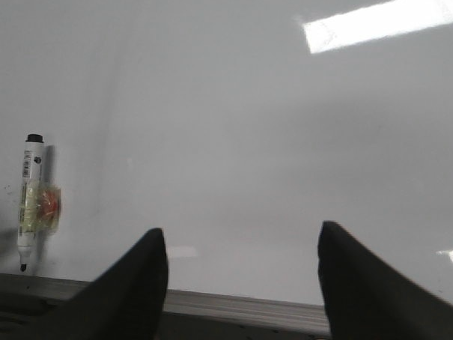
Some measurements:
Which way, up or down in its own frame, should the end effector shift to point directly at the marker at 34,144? down
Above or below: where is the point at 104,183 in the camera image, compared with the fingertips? above
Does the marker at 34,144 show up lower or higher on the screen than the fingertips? higher
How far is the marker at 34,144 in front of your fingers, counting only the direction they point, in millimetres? ~167 mm
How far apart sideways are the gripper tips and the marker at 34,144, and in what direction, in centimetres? left: 15.6 cm
